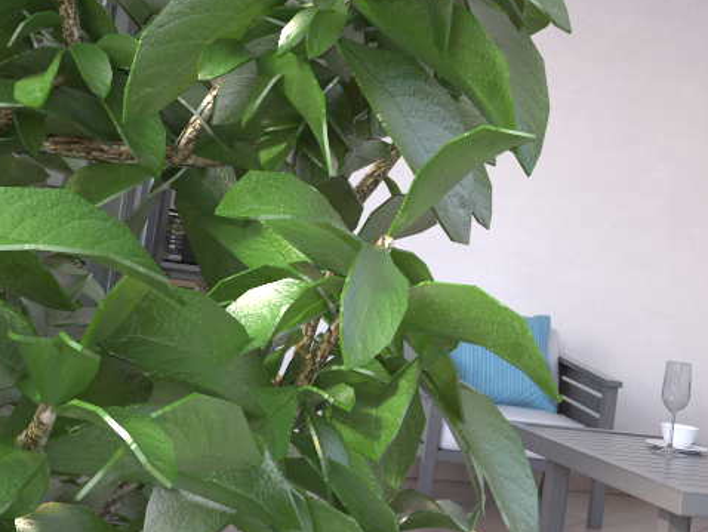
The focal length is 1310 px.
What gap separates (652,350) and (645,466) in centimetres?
276

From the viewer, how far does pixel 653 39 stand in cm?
633

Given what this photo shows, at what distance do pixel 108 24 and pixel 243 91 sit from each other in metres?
0.05

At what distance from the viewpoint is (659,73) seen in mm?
6348

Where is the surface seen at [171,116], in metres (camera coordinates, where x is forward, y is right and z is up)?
(0.36, -0.05, 0.04)

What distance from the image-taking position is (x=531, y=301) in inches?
245

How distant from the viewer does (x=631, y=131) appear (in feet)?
20.7

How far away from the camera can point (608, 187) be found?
6.30m

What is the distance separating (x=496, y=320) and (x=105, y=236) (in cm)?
9

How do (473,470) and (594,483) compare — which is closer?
(473,470)

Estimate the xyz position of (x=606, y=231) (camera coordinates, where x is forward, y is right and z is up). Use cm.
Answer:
(630, 122, 16)

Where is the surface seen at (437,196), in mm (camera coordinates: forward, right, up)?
(303, 19, 16)

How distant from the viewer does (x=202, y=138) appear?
36 cm

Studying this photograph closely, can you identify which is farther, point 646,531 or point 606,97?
point 606,97

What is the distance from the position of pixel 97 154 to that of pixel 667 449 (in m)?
3.88

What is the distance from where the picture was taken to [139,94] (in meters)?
0.32

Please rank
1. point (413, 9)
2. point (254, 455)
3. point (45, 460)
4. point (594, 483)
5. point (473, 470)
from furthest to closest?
point (594, 483)
point (473, 470)
point (413, 9)
point (254, 455)
point (45, 460)

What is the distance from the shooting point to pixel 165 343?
28cm

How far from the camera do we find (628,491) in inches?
138

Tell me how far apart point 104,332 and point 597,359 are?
6.18 meters

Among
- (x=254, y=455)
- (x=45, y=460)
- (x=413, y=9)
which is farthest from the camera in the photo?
(x=413, y=9)

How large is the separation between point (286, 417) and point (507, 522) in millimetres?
66

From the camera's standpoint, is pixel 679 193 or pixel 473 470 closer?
pixel 473 470
